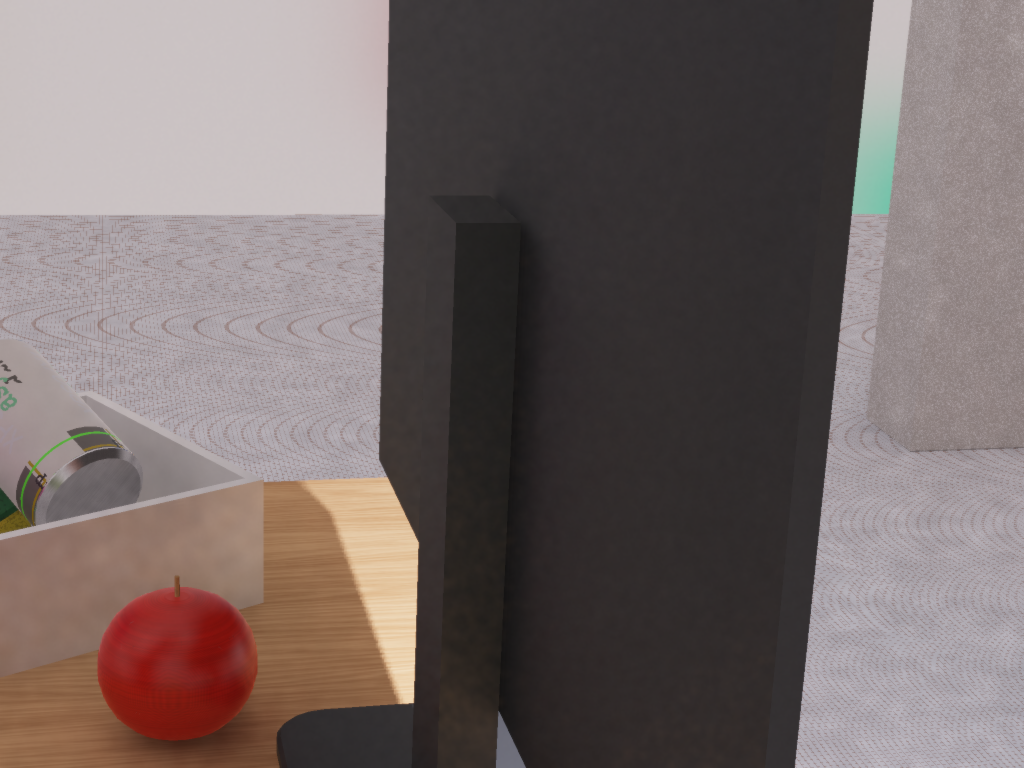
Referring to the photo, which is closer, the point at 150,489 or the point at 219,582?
the point at 219,582

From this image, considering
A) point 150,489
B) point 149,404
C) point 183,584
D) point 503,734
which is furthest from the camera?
point 149,404

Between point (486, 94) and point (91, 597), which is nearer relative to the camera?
point (486, 94)

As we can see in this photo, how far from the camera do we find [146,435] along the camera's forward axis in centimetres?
103.4

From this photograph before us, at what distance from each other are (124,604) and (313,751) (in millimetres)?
173

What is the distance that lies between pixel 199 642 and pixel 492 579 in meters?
0.178

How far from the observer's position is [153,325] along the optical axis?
4076 mm

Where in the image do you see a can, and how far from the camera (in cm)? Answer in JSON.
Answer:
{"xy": [57, 444], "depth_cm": 92.0}

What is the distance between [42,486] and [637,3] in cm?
52.4

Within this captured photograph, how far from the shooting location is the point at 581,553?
58.0 centimetres

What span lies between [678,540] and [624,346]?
0.073 metres

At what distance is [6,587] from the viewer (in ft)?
2.831

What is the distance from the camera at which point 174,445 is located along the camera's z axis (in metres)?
1.009

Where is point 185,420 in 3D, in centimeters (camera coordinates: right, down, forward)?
(-65.2, 7.3, 340.4)

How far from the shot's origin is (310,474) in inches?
123.50

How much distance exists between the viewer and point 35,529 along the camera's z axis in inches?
34.22

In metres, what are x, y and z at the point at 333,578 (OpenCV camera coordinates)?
(-0.106, 0.115, 1.013)

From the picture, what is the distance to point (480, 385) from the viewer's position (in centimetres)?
65.9
